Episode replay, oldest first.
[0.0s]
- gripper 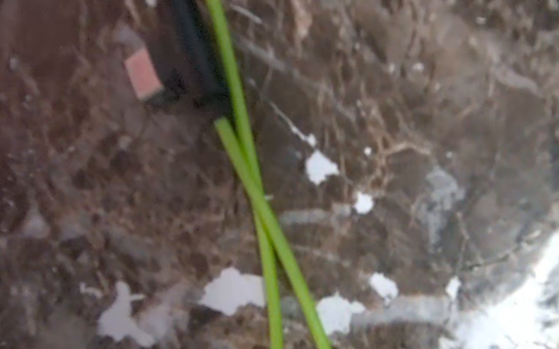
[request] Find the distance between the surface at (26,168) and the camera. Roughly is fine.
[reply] Around 4in
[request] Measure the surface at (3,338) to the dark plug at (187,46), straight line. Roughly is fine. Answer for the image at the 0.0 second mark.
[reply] Around 3in
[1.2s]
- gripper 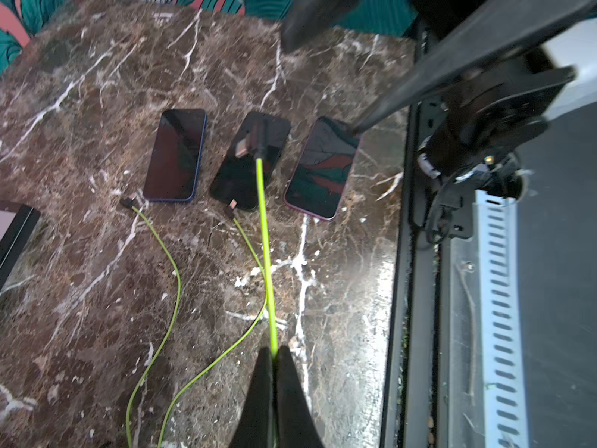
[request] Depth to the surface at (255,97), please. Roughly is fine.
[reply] Around 16in
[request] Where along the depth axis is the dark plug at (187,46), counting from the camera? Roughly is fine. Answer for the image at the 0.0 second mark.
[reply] Around 4in
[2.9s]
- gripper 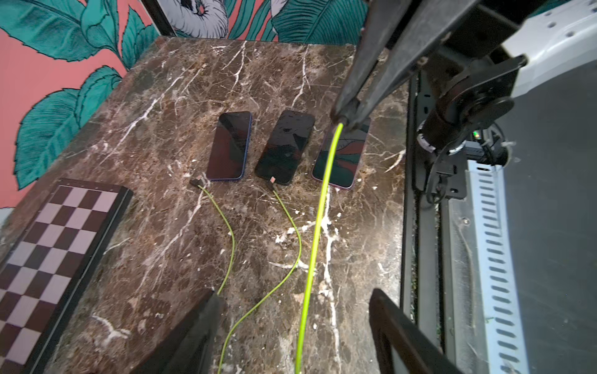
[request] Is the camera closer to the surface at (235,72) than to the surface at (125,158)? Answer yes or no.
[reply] No
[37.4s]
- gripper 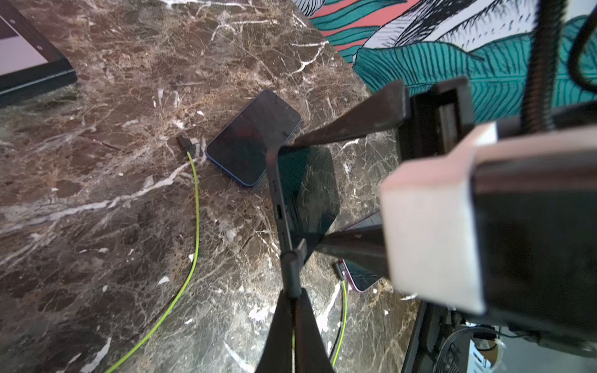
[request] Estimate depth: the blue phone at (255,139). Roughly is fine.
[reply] Around 11in
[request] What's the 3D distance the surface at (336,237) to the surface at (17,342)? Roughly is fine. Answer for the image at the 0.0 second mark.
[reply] Around 3in
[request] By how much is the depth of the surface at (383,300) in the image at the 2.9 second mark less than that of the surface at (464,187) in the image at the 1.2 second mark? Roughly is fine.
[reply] 10in
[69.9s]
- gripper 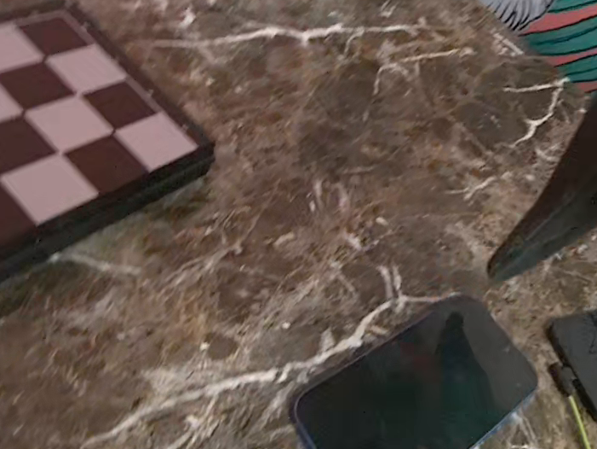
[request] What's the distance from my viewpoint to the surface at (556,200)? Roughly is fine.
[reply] Around 7in
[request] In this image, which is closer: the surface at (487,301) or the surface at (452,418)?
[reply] The surface at (452,418)
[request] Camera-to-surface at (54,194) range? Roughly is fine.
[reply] Around 12in
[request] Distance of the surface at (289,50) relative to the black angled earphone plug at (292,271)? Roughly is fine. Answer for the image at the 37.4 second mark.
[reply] Around 17in
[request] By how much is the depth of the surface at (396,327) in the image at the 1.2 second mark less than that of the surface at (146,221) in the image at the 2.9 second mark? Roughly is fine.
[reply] 3in
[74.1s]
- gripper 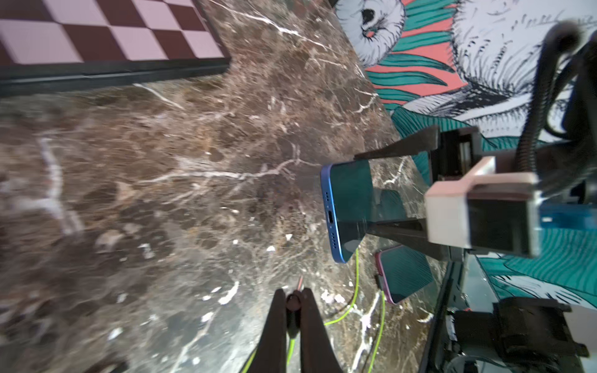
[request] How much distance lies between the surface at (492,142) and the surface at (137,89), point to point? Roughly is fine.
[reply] Around 27in
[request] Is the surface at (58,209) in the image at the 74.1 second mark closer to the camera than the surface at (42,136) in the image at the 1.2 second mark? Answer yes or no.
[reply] Yes
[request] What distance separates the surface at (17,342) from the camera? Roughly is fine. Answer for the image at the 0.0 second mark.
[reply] Around 4in
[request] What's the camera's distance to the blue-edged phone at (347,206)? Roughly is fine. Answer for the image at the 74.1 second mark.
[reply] Around 7in
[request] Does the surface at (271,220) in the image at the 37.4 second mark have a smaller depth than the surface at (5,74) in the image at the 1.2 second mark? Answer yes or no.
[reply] Yes
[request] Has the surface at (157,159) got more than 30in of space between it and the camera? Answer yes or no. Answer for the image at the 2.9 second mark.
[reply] No
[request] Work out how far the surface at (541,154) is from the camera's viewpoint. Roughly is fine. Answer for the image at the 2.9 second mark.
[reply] Around 13in
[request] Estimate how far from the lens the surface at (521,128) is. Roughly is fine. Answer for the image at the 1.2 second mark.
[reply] Around 9in
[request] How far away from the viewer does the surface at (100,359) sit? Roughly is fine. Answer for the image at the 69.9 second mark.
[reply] Around 11in
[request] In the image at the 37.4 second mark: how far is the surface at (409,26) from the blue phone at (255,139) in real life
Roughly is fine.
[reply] Around 16in
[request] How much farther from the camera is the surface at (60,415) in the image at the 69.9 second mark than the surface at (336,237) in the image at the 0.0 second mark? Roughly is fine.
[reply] 7in
